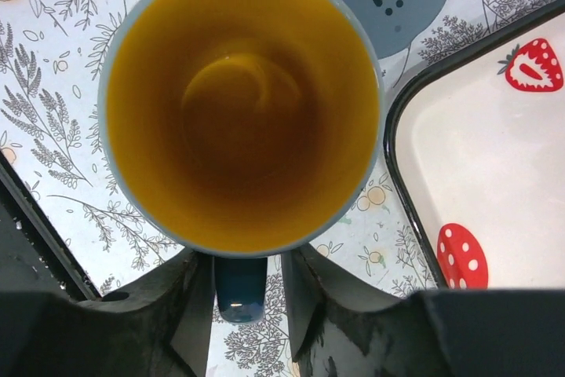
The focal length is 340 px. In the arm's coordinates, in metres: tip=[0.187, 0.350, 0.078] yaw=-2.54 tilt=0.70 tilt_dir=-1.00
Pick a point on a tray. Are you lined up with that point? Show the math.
Tray: pixel (482, 140)
Spot straight below the gripper: (249, 234)
Offset right in the picture ≈ 0.148 m
Offset up in the picture ≈ 0.038 m
Picture right, in the arm's axes = (cos(yaw), sin(yaw)) = (cos(-2.54), sin(-2.54)) = (-0.824, -0.566)
Picture up, in the arm's axes = (-sin(yaw), cos(yaw)) = (0.566, -0.824)
Move = offset right × picture right + offset up × picture up = 0.148 × (-0.824, -0.566) + 0.038 × (0.566, -0.824) = (-0.100, -0.115) m
New position = tip + move = (0.187, 0.350) + (-0.100, -0.115) = (0.087, 0.235) m
Length of the move = √((-0.100)² + (-0.115)²) = 0.152 m
Lined up (within 0.02 m)? 0.152 ≥ 0.02, so no
